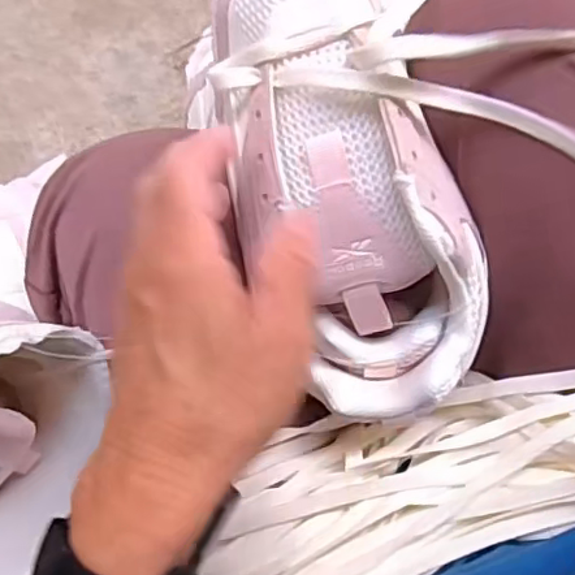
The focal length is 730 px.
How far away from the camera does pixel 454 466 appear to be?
1.112 feet

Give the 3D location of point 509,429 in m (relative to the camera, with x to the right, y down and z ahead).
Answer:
(0.105, 0.068, 0.339)

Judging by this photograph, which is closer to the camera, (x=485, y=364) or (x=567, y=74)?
(x=567, y=74)

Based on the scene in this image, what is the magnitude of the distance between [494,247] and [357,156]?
0.253 feet

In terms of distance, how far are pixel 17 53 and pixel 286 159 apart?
0.616 metres

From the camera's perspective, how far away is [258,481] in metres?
0.334

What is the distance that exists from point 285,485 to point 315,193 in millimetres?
137

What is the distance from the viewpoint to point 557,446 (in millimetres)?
321

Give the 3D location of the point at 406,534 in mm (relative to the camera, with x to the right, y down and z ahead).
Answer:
(56, 115, 329)

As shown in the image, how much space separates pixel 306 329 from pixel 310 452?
123 mm

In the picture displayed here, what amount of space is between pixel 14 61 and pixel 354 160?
0.634m

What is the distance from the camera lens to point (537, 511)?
0.323 metres

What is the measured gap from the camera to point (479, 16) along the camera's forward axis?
33.5 cm

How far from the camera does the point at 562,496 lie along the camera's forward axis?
0.322m

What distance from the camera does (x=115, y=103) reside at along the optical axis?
0.817 metres

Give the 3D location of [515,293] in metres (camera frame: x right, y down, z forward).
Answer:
(0.104, 0.004, 0.332)

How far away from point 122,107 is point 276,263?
0.619 m

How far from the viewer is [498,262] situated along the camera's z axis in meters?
0.332

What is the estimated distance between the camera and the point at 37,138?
2.646ft
